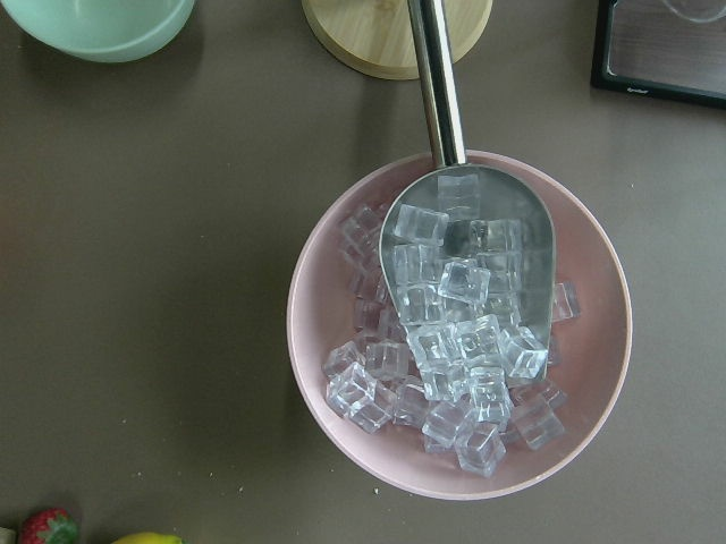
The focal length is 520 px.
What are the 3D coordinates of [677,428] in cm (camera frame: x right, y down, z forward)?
(24.0, 12.2, 40.1)

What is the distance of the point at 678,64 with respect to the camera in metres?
0.414

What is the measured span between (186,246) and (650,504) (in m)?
0.400

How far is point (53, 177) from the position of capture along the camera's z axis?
390 millimetres

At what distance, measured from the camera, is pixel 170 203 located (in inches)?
15.49

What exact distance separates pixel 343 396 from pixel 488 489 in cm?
9.9

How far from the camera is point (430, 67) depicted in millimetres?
278

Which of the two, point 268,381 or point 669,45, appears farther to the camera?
point 669,45

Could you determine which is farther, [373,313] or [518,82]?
[518,82]

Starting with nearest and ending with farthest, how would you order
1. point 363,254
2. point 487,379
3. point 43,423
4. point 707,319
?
point 487,379 < point 363,254 < point 43,423 < point 707,319

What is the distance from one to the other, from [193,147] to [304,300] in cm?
16.9

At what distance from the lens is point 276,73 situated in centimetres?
40.5

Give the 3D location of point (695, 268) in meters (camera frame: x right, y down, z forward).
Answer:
(0.260, -0.002, 0.411)

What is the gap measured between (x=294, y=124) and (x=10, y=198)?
0.217 m

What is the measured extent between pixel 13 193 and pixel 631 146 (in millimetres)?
474

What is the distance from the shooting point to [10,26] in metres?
0.397

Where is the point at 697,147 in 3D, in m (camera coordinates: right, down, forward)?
(0.266, -0.098, 0.418)

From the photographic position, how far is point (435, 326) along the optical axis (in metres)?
0.308

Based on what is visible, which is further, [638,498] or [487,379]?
[638,498]

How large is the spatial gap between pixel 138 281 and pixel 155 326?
0.118 ft

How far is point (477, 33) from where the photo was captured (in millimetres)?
409

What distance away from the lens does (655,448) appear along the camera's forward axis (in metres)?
0.399

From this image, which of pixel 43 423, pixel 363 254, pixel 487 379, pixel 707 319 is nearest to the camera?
pixel 487 379
